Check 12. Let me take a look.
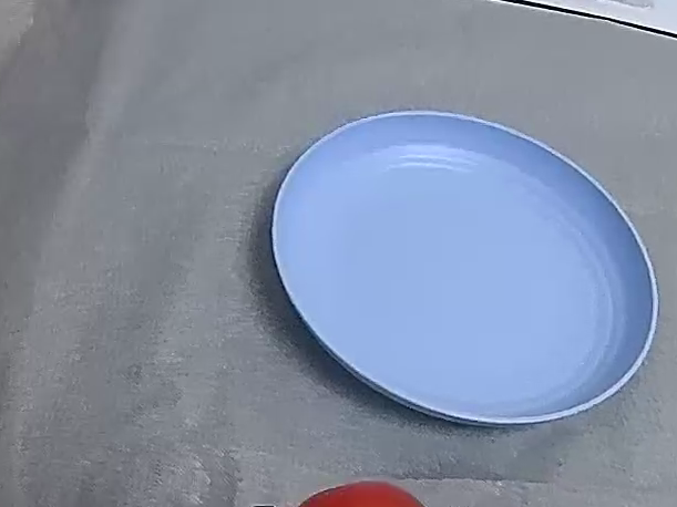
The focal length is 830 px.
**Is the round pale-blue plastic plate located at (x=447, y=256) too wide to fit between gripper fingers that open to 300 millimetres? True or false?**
False

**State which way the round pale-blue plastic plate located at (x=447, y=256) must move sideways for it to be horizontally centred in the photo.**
Left

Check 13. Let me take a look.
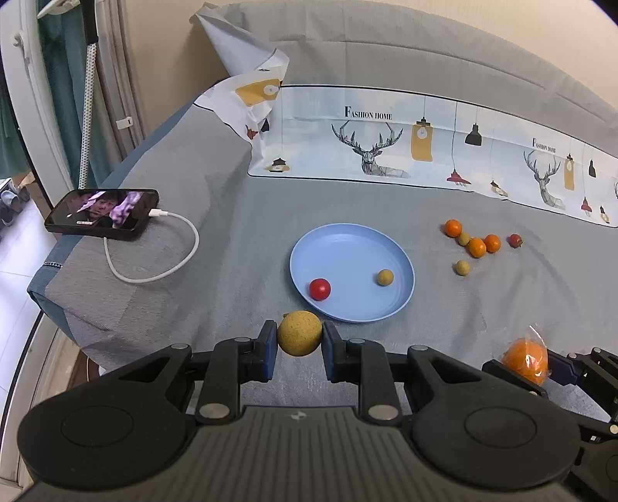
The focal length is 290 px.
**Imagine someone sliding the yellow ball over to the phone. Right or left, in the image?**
Left

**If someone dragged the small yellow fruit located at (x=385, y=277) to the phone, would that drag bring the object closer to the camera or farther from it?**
Closer

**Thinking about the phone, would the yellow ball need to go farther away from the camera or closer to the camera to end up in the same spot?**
Farther

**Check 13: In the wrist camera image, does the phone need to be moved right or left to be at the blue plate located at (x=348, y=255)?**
Right

